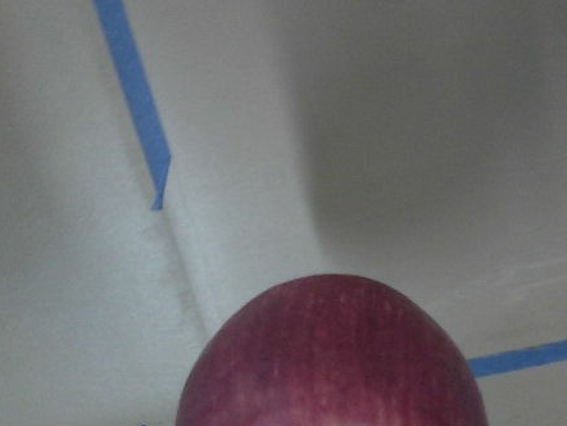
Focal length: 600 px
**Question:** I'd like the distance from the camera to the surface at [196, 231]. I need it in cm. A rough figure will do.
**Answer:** ~23 cm

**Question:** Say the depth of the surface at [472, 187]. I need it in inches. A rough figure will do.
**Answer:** ~9 in

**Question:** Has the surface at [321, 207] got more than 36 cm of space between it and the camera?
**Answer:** no

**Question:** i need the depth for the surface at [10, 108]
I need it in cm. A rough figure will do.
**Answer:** ~22 cm

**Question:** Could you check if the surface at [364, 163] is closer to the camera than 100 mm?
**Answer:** no

